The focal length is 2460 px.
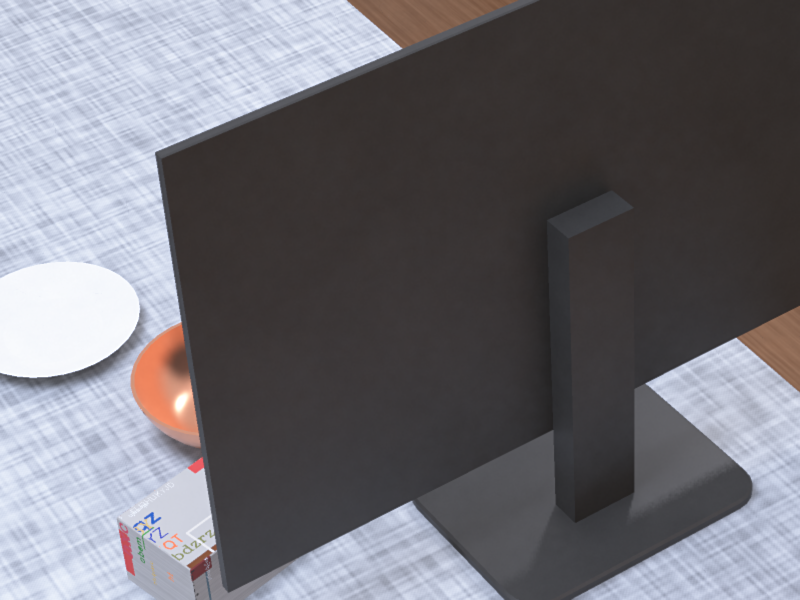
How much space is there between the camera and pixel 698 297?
1812 millimetres

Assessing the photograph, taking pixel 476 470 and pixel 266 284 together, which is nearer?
pixel 266 284

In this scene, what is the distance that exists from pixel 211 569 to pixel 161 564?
0.039 metres

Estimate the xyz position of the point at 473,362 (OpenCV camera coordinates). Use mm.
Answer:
(51, 43, 1709)

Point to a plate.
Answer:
(63, 318)

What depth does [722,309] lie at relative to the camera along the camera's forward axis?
1.836 metres

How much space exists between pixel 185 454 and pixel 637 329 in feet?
1.245

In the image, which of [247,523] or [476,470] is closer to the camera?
[247,523]

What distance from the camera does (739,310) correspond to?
6.064 feet

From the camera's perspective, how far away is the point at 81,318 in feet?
6.747

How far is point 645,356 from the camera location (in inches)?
71.41

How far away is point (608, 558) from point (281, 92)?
683mm

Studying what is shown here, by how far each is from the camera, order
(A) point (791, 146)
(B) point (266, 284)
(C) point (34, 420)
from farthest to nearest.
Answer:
(C) point (34, 420), (A) point (791, 146), (B) point (266, 284)

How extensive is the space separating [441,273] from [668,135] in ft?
0.631

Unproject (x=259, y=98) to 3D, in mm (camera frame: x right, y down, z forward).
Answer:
(-131, -188, 2294)

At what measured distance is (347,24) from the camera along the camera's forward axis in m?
2.381

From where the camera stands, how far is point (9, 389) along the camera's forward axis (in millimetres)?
1999

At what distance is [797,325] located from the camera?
3.169 meters
